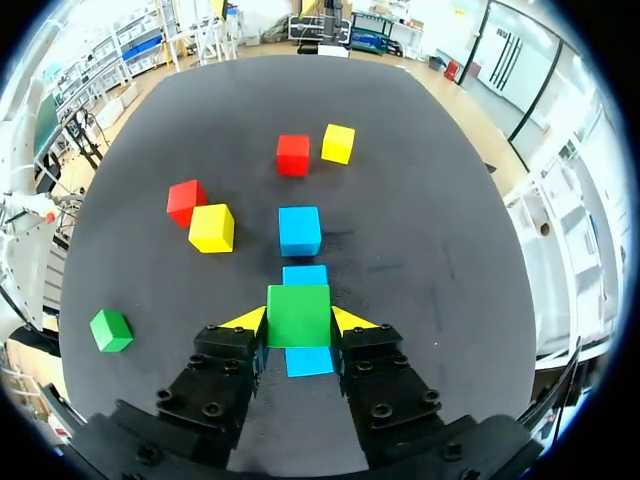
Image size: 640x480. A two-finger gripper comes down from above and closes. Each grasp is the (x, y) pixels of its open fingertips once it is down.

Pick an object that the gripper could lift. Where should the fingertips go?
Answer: [[314, 143], [358, 154]]

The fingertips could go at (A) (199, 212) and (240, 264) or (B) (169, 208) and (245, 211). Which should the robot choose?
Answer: B

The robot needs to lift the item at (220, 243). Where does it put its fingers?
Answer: [[166, 229], [246, 224]]

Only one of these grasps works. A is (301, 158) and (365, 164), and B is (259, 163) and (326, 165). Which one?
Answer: B

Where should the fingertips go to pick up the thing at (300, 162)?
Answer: [[269, 160], [317, 161]]

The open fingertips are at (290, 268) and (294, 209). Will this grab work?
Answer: Yes

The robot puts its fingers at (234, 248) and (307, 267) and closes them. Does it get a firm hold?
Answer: No

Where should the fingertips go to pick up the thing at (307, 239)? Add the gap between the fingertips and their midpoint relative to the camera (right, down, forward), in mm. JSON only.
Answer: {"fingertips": [[267, 237], [329, 236]], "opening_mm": 52, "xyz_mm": [-6, 4, 176]}

